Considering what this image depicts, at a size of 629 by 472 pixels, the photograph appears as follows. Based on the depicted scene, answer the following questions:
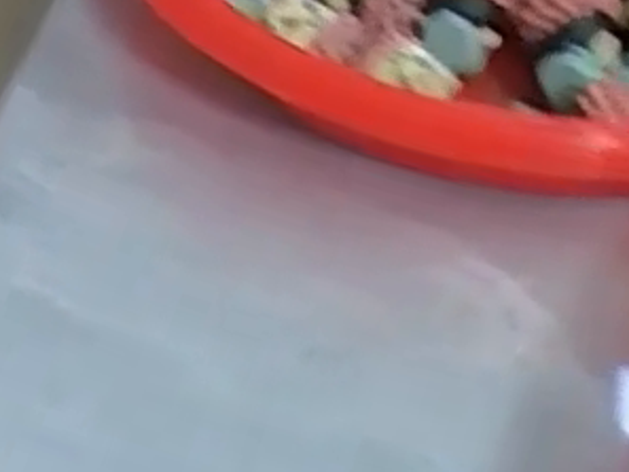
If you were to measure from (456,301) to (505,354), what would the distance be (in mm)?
13

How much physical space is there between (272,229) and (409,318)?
0.032 meters

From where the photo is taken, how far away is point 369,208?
224mm

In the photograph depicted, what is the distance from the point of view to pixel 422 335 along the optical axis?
0.202 meters

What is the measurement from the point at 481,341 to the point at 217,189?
5.9 cm

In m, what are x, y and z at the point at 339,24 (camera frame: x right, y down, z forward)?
(0.005, -0.041, 0.235)

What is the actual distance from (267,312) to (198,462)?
2.7 cm

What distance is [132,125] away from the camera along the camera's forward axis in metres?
0.243

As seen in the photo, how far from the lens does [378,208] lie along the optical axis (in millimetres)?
225

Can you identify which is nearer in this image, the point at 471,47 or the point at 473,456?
the point at 473,456

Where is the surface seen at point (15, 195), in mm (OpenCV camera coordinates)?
(-54, -8, 228)

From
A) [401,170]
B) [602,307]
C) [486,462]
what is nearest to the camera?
[486,462]

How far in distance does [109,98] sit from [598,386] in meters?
0.114

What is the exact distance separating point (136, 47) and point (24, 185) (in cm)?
4.5

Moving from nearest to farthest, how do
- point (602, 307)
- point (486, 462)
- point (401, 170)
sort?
point (486, 462) → point (602, 307) → point (401, 170)

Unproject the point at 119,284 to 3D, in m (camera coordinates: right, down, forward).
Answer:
(-0.033, 0.008, 0.214)

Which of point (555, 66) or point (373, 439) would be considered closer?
point (373, 439)

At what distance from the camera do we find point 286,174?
231 mm

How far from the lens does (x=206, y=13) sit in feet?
0.718

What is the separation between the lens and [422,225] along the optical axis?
0.726 feet

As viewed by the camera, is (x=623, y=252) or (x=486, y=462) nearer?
(x=486, y=462)

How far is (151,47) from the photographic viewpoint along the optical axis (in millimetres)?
260

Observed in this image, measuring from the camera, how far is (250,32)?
0.212m
